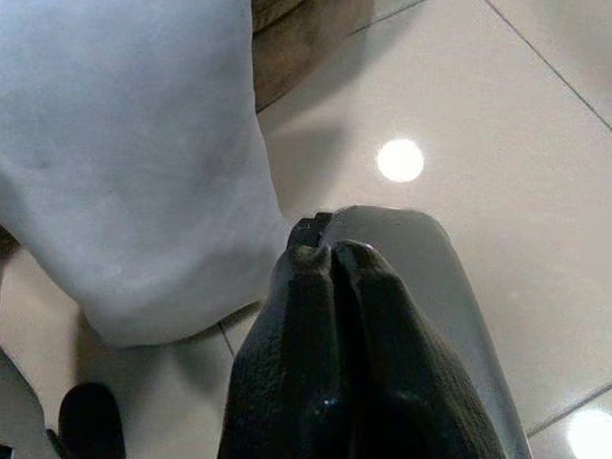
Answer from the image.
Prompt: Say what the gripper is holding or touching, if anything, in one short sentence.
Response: The gripper is at the corner of a pale grey pillow and appears to be pinching it.

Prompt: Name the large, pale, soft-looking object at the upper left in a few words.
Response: a pillow or cushion

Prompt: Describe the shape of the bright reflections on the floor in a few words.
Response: round

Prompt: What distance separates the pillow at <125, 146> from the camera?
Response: Around 284 millimeters

